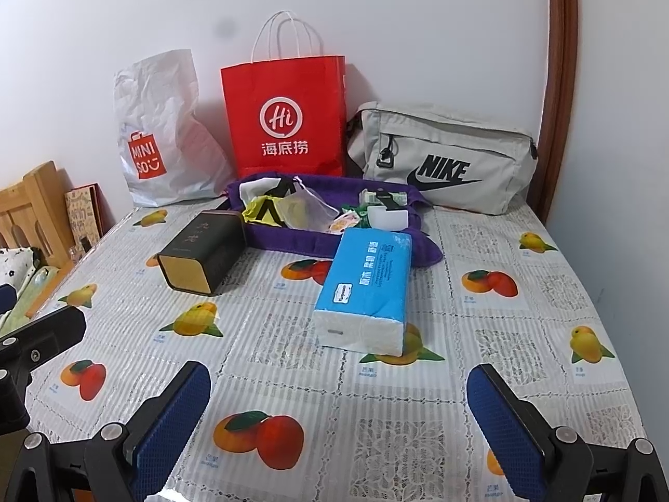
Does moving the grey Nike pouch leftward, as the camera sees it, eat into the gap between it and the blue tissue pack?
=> yes
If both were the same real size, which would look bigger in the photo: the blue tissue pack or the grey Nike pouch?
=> the blue tissue pack
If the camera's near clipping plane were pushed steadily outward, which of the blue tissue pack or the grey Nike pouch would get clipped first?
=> the blue tissue pack
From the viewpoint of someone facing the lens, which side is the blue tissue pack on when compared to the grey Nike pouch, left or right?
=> right
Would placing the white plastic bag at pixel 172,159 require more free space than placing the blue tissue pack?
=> yes
